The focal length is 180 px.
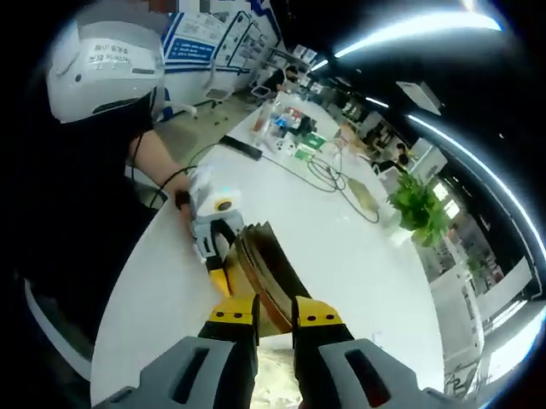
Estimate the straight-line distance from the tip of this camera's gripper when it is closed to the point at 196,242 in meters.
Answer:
0.188

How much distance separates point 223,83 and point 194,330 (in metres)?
4.204

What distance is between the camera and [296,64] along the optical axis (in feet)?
12.825

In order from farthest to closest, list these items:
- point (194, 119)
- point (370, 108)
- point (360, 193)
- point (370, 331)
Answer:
point (370, 108), point (194, 119), point (360, 193), point (370, 331)

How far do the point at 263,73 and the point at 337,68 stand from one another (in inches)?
97.26

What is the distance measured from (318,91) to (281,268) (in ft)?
20.841

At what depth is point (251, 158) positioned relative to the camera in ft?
2.023

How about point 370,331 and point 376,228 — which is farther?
point 376,228

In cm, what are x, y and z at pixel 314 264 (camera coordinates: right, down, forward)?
(8.0, 13.3, 42.6)

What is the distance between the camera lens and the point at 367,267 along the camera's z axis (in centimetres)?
52.1

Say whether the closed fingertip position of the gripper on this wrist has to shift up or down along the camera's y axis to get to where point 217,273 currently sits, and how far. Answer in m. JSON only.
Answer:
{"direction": "down", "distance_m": 0.036}

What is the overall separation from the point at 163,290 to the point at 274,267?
0.202m

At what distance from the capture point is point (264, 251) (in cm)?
18.1

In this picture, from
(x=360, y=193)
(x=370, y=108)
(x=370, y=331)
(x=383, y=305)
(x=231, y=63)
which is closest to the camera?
(x=370, y=331)

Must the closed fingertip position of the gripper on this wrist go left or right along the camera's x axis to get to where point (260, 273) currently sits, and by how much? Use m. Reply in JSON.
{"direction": "left", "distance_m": 0.032}

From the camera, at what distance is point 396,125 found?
460.6cm

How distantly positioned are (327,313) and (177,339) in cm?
24.7

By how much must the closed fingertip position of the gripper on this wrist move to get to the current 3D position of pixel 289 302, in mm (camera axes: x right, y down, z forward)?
(-4, 32, 28)

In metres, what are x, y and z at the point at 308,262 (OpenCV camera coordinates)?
(0.064, 0.124, 0.422)

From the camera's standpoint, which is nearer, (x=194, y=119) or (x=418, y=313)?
(x=418, y=313)

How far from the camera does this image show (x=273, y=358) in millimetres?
227

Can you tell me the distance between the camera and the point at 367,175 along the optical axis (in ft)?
4.217

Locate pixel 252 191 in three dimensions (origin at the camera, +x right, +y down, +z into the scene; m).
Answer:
(-0.080, -0.054, 0.501)

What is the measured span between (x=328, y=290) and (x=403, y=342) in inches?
14.06

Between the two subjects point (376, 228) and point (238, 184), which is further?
point (376, 228)

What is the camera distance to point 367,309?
398mm

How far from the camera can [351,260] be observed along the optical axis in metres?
0.504
